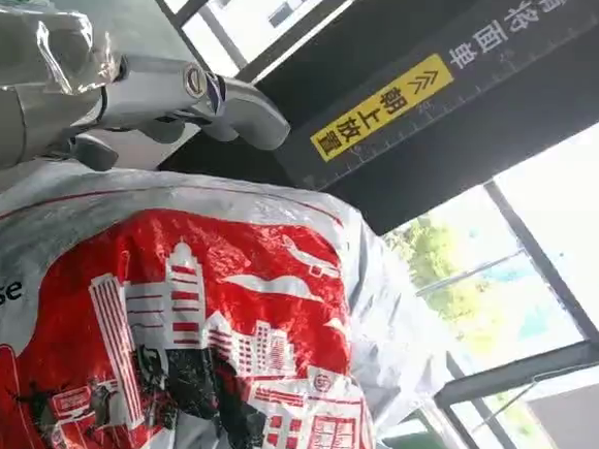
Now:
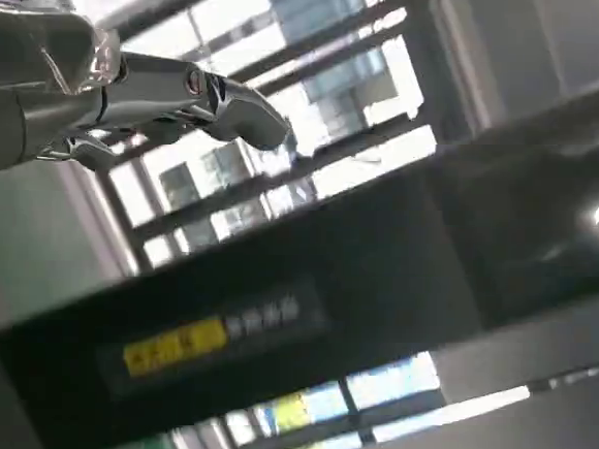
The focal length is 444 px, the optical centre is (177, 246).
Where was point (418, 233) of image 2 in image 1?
out of view
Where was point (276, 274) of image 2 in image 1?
out of view
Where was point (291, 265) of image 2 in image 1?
out of view
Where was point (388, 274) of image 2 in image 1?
out of view
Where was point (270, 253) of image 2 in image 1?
out of view
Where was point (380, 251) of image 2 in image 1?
out of view
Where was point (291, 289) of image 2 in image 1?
out of view
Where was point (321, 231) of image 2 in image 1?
out of view
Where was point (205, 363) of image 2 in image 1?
[425, 122]
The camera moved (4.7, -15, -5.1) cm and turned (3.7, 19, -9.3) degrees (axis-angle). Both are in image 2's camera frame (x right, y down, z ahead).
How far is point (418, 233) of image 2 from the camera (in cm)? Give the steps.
Match in image 1: out of view, so can't triangulate
Depth: about 38.6 cm
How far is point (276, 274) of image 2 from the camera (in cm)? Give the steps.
Match in image 1: out of view, so can't triangulate
Depth: about 37.7 cm
